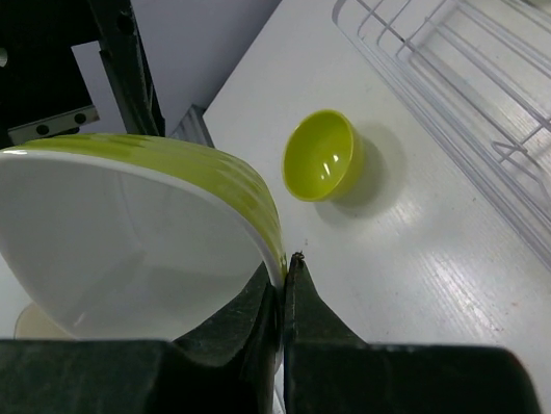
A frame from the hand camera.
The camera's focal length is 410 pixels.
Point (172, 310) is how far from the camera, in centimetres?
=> I'd estimate 18.3 cm.
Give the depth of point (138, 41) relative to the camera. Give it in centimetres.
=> I'd estimate 20.2 cm.
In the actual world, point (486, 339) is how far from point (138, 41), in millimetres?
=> approx 360 mm
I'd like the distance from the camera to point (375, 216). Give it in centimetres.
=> 47.1 cm or so.
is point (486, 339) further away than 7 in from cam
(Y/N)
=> Y
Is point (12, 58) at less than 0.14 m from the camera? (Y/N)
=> N
